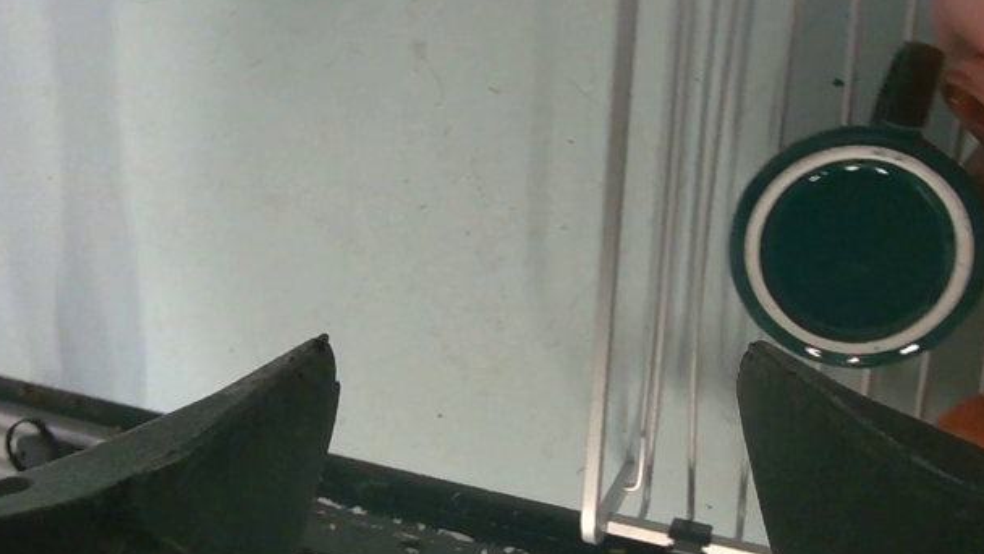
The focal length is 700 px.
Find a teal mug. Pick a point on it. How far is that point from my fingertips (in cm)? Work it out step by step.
Where the fingertips would meet: pixel (535, 356), depth ≈ 14.9 cm
Teal mug: pixel (858, 248), depth ≈ 23.0 cm
Ahead = object depth - fingertip depth = 23.0 - 14.9 = 8.1 cm
Right of the fingertips ≈ 10.6 cm
Down from the fingertips ≈ -2.6 cm
Total distance = √(ahead² + right² + down²) = √(8.1² + 10.6² + (-2.6)²) = 13.6 cm
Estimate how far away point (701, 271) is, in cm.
37.5
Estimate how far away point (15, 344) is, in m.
0.583
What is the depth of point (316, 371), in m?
0.134
